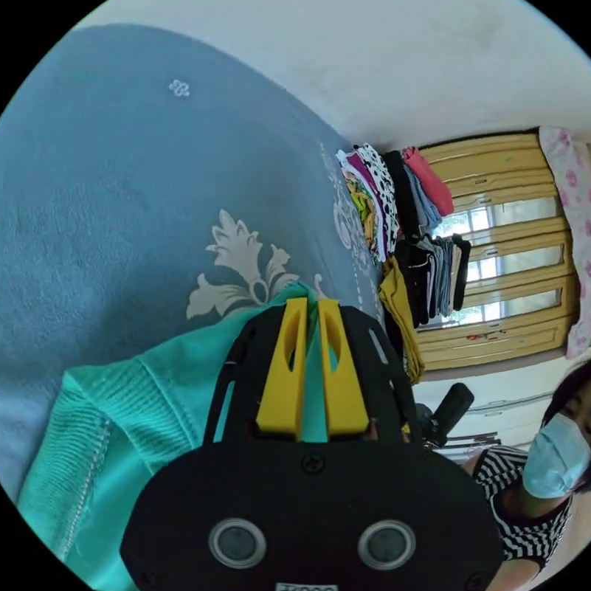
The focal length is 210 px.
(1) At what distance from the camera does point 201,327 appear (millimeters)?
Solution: ~166 millimeters
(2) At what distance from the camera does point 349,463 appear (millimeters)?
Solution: ~43 millimeters
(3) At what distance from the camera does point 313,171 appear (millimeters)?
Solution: ~441 millimeters
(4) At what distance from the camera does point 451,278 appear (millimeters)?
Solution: ~1040 millimeters
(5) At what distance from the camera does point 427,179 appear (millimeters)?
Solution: ~916 millimeters
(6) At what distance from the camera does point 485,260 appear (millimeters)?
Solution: ~1450 millimeters
